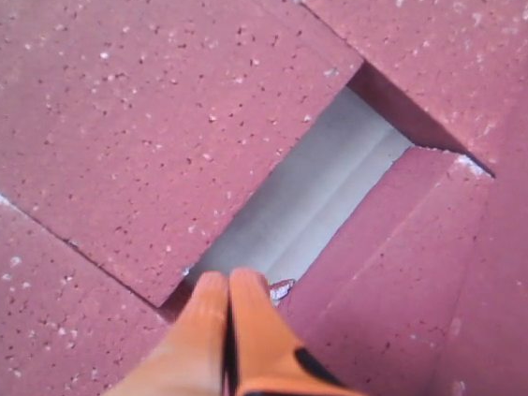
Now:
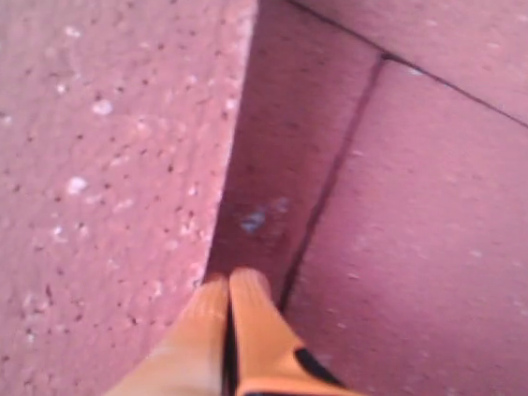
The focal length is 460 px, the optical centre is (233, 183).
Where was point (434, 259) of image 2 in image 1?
out of view
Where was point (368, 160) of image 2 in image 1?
out of view
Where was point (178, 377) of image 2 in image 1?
on the gripper
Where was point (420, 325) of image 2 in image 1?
out of view
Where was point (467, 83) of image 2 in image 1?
out of view
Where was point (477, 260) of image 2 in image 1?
out of view
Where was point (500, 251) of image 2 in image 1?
out of view
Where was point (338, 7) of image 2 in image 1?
out of view
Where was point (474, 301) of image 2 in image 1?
out of view
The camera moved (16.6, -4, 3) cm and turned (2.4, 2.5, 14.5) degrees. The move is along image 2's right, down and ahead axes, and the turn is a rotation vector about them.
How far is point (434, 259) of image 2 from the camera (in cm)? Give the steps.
In image 1: out of view, so can't triangulate
Estimated depth ≈ 16.5 cm
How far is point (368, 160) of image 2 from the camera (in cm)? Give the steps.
In image 1: out of view, so can't triangulate
Estimated depth ≈ 16.0 cm
